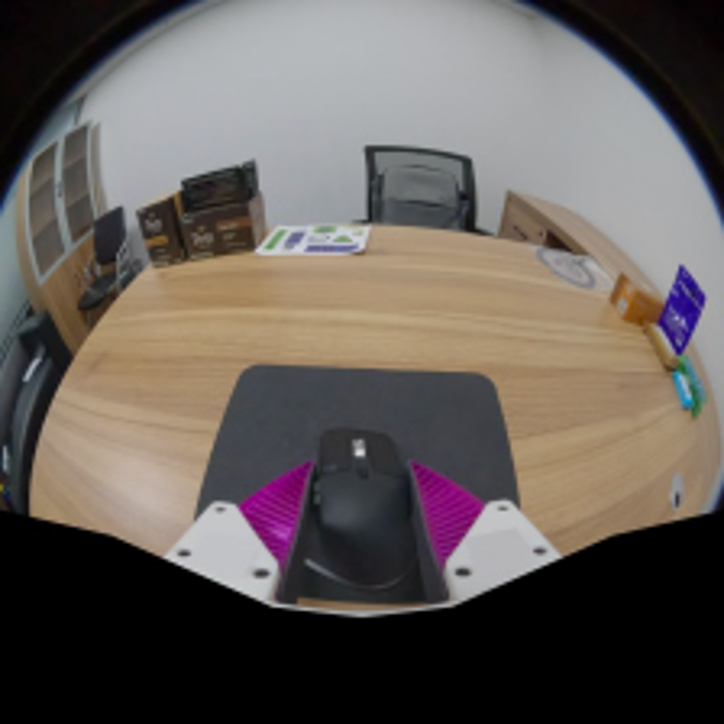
quick check: the spot at (x=418, y=308) or the spot at (x=279, y=467) closer to cam? Format: JSON
Answer:
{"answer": "spot at (x=279, y=467)"}
quick check: the spot at (x=538, y=379) or the spot at (x=547, y=528) closer to cam? Format: JSON
Answer:
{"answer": "spot at (x=547, y=528)"}
quick check: the spot at (x=512, y=263) or the spot at (x=305, y=418) closer to cam? Format: JSON
Answer:
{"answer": "spot at (x=305, y=418)"}
Depth estimate for the spot at (x=434, y=370), please. I need it in millimeters. Format: JSON
Answer:
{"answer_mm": 283}
What is the direct line distance between the spot at (x=305, y=418) and the spot at (x=512, y=263) (millimeters)? Format: JSON
Answer:
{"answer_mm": 466}
How much is the distance from the spot at (x=418, y=308) to the spot at (x=279, y=467) (millimeters)? Format: JSON
Answer:
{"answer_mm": 250}
What distance separates the spot at (x=547, y=528) from the spot at (x=538, y=379) (millimeters)? Format: JSON
Answer:
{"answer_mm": 166}
